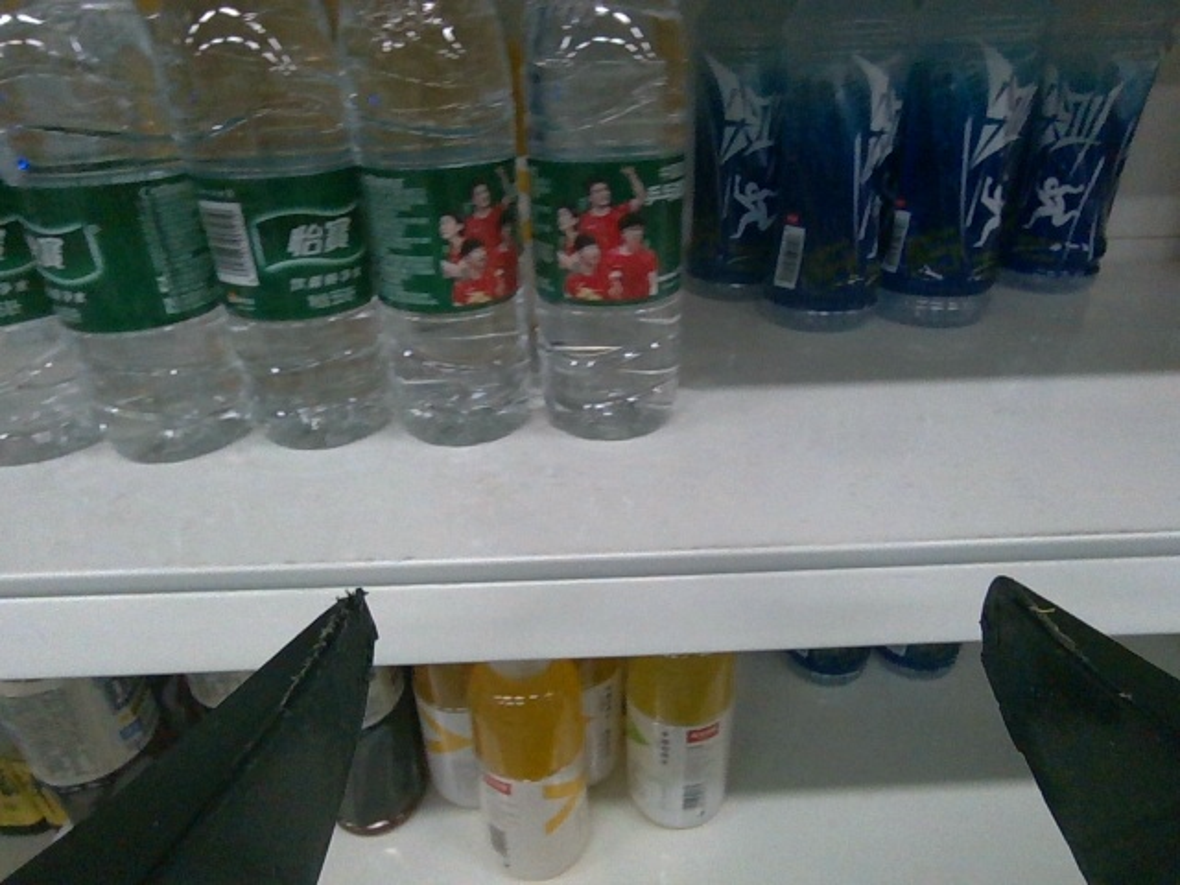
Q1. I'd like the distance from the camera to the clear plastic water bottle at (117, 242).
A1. The camera is 27.0 centimeters from the clear plastic water bottle at (117, 242).

